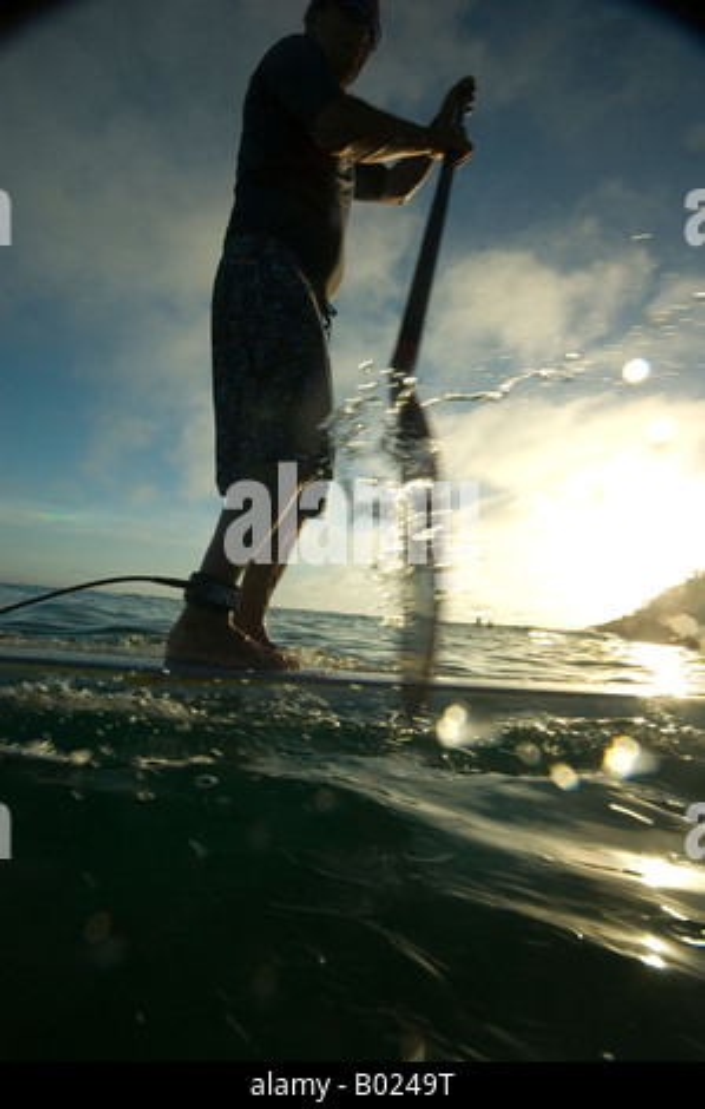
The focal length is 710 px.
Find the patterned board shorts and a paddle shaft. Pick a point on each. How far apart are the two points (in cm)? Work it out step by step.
Patterned board shorts: pixel (267, 364), depth ~ 163.5 cm
Paddle shaft: pixel (423, 277), depth ~ 180.0 cm
Gap across the image ~ 46.0 cm
Depth gap = 180.0 - 163.5 = 16.5 cm
Total distance = sqrt(gap across the image**2 + depth gap**2) = sqrt(46.0**2 + 16.5**2) = 48.9 cm
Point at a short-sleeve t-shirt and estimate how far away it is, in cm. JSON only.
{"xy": [293, 163], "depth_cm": 168.9}
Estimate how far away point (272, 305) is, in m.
1.62
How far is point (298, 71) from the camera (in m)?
1.57
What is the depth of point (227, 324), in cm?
166.9
